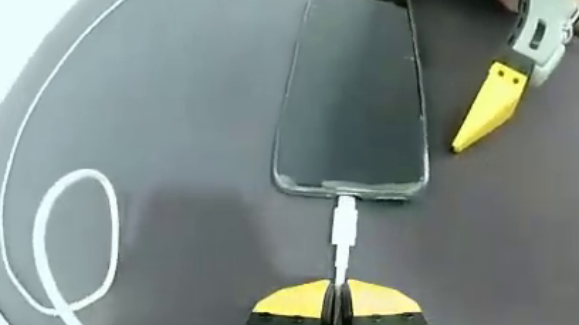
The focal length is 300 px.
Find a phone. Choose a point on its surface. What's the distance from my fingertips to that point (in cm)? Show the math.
Where the fingertips would meet: pixel (325, 264), depth ≈ 12.4 cm
Phone: pixel (352, 92), depth ≈ 17.1 cm
Forward = object depth - fingertip depth = 17.1 - 12.4 = 4.7 cm
Right of the fingertips ≈ 1.5 cm
Down from the fingertips ≈ -8.2 cm
Total distance = √(forward² + right² + down²) = √(4.7² + 1.5² + (-8.2)²) = 9.6 cm
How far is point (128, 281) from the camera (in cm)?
12.4
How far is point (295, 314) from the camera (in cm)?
8.0
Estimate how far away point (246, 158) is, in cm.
15.7
